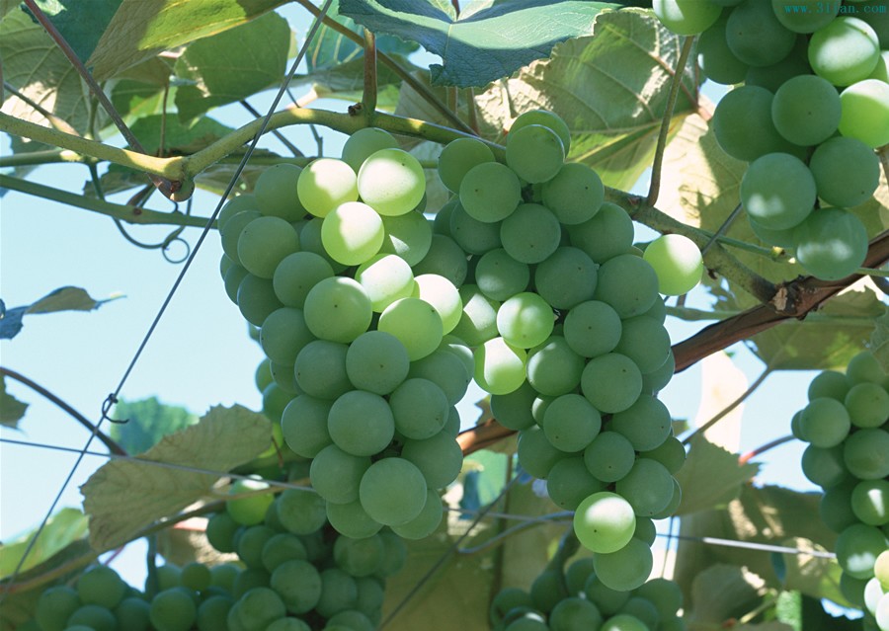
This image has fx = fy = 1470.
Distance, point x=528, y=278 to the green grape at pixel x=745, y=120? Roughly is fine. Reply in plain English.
The actual distance between point x=528, y=278 and the green grape at pixel x=745, y=120 is close to 86 mm.

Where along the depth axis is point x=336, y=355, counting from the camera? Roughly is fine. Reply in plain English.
The camera depth at point x=336, y=355 is 435 mm.

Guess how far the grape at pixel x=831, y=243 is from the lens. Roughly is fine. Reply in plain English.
In camera coordinates, the grape at pixel x=831, y=243 has a depth of 424 mm.

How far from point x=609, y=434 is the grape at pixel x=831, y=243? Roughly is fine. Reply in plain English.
The distance from the grape at pixel x=831, y=243 to point x=609, y=434 is 91 mm.

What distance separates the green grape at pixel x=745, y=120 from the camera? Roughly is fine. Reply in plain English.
The distance between the lens and the green grape at pixel x=745, y=120 is 441 mm.

